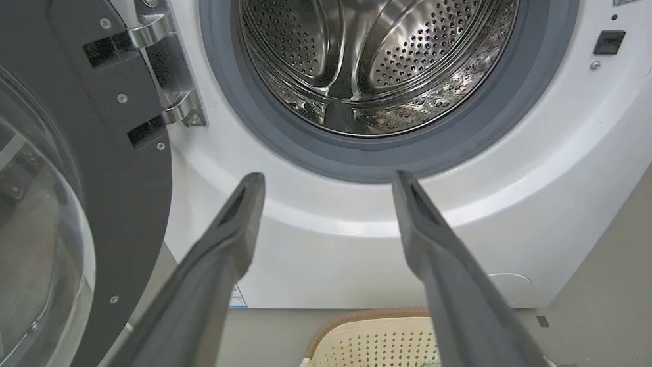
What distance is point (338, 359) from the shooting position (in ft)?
1.579

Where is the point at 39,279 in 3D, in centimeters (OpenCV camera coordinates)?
(-23.4, 7.9, 26.4)

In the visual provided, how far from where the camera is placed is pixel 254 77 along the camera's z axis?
353 mm

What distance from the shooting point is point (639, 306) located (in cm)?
56.1

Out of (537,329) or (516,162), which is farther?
(537,329)

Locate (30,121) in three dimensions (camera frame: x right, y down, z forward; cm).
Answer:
(-20.6, -4.3, 21.9)

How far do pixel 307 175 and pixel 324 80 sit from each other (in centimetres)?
13.1

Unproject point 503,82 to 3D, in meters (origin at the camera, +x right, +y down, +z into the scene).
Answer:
(0.191, -0.109, 0.331)

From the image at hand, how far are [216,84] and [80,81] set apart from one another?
0.393ft

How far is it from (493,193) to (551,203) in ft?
0.221

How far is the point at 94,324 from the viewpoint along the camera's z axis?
303mm

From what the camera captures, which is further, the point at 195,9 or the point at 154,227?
the point at 154,227

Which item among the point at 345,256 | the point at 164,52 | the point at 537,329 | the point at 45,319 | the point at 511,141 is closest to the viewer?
the point at 45,319

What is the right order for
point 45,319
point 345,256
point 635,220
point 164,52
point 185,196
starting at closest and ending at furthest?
point 45,319 < point 164,52 < point 185,196 < point 345,256 < point 635,220

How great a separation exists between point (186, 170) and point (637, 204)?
3.165 feet

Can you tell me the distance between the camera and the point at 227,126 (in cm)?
35.9

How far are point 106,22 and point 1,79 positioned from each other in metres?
0.077

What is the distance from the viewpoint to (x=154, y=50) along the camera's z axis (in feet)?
0.971

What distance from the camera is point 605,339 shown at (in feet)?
1.737

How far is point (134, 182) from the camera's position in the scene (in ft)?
0.964

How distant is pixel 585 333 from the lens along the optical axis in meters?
0.540

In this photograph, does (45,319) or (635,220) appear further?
(635,220)

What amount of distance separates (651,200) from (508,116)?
2.373 ft
